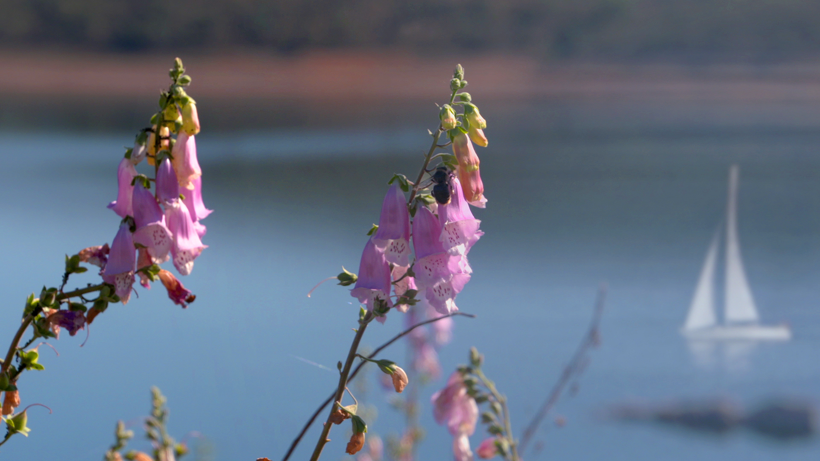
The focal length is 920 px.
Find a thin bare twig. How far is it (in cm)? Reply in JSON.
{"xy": [569, 369], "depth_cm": 74.1}
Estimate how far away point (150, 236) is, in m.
0.521
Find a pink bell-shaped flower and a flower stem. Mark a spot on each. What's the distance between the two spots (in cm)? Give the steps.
Pink bell-shaped flower: pixel (437, 264), depth ≈ 51.8 cm
Flower stem: pixel (429, 154), depth ≈ 50.9 cm
Difference in the image plane ≈ 6.1 cm
Depth difference = 51.8 − 50.9 = 0.9 cm
Total distance = √(difference in the image plane² + depth difference²) = √(6.1² + 0.9²) = 6.2 cm
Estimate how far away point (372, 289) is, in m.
0.517
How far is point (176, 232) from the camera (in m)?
0.528
